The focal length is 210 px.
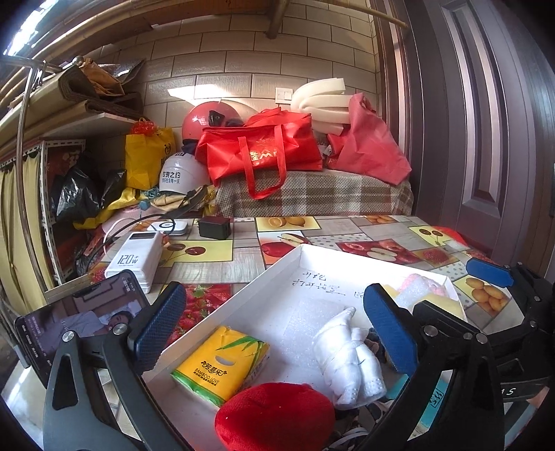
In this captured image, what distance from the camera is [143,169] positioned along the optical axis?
67.3cm

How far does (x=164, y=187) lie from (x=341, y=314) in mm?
765

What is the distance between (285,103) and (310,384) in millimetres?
1043

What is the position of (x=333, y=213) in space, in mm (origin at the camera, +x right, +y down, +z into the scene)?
(203, -50, 724)

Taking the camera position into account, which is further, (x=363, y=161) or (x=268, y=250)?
(x=363, y=161)

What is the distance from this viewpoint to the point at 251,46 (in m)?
0.776

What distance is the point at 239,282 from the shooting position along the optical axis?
0.985 feet

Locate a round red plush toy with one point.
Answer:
(275, 415)

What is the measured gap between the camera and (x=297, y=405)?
0.087 metres

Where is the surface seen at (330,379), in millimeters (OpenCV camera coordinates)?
(35, 97, 108)

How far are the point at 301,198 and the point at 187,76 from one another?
2.694ft

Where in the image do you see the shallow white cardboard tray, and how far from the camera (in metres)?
(277, 273), 0.278 metres

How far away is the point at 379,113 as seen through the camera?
89.4 cm

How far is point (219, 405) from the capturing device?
0.101 metres

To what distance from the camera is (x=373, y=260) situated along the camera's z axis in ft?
0.951

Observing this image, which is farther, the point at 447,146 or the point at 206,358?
the point at 447,146

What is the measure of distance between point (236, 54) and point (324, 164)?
70.6 centimetres

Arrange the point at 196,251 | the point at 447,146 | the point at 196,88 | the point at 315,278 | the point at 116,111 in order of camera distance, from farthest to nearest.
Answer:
1. the point at 196,88
2. the point at 447,146
3. the point at 116,111
4. the point at 196,251
5. the point at 315,278

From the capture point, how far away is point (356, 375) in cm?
9.9
